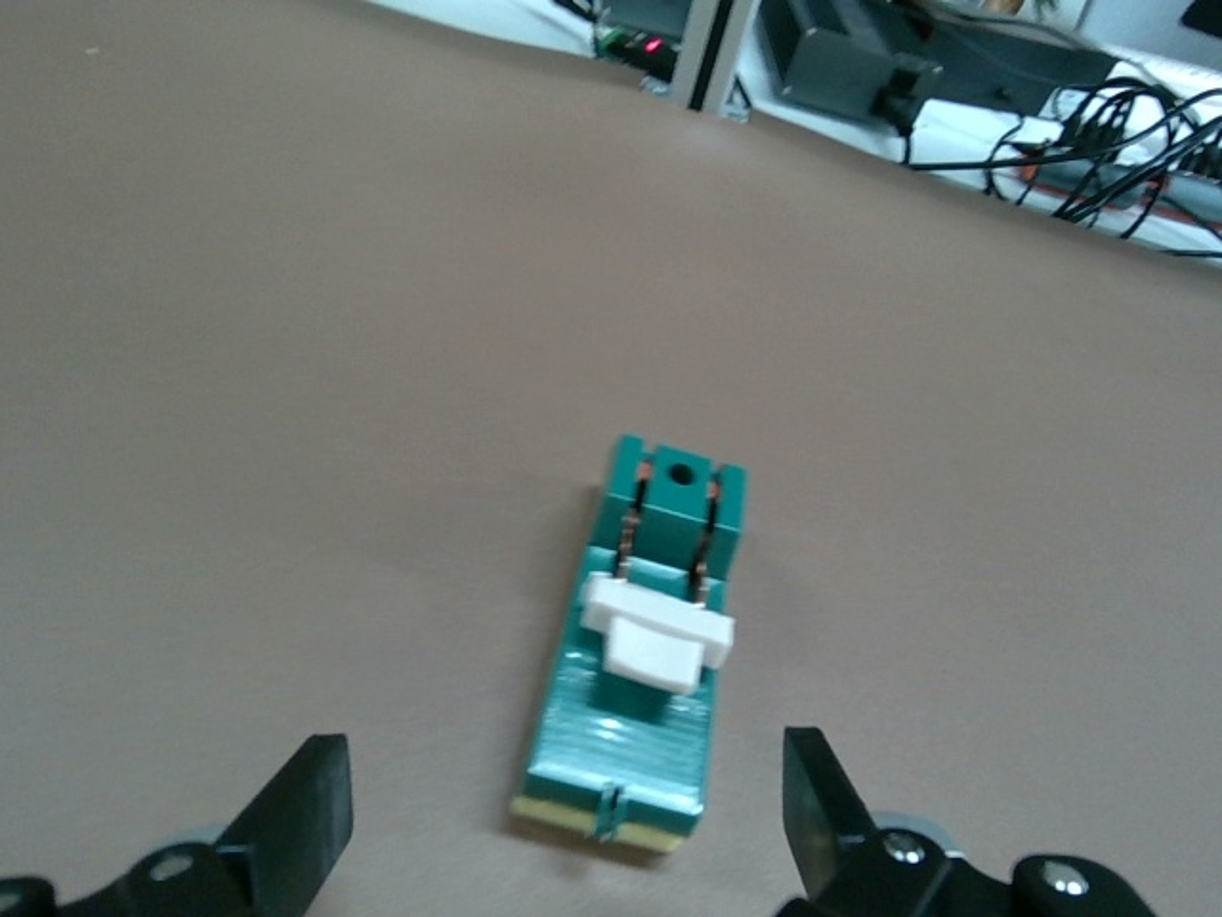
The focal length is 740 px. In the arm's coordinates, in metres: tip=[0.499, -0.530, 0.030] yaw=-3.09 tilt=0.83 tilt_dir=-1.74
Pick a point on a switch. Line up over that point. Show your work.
Switch: at (638, 652)
Going straight down, the gripper lands at: (564, 758)
Offset right in the picture ≈ 0.014 m
Offset up in the picture ≈ 0.021 m
Picture right, in the arm's axes = (cos(yaw), sin(yaw)) = (cos(-3.09), sin(-3.09)) = (-0.999, -0.052)
Picture up, in the arm's axes = (-sin(yaw), cos(yaw)) = (0.052, -0.999)
Move = offset right · picture right + offset up · picture up = 0.014 · (-0.999, -0.052) + 0.021 · (0.052, -0.999) = (-0.013, -0.022) m
New position = tip + move = (0.499, -0.530) + (-0.013, -0.022) = (0.486, -0.552) m
Length of the move = √((-0.013)² + (-0.022)²) = 0.026 m
Already lined up (within 0.02 m)? 0.026 ≥ 0.02, so no
